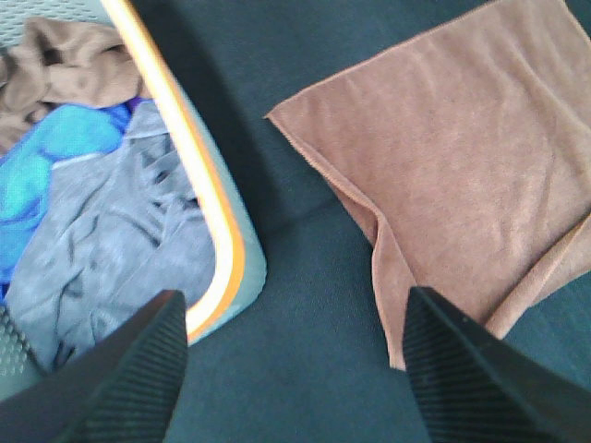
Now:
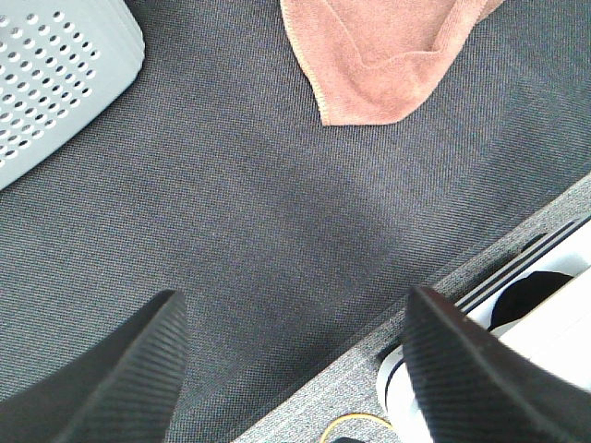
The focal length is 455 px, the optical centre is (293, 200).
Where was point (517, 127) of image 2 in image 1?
hidden
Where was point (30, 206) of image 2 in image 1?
hidden
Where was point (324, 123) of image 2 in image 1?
[391, 366]
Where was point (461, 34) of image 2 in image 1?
[505, 326]
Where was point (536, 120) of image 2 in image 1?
hidden
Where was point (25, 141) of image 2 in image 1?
hidden
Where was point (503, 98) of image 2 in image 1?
hidden
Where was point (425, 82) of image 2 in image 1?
hidden
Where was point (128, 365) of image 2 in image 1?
on the gripper
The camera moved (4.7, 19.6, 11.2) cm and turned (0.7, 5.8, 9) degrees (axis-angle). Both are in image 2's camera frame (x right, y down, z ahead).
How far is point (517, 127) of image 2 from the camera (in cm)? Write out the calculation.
Match in image 1: hidden, so can't triangulate
Estimated depth ≈ 31.4 cm
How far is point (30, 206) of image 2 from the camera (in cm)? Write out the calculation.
Match in image 1: hidden, so can't triangulate
Estimated depth ≈ 32.1 cm
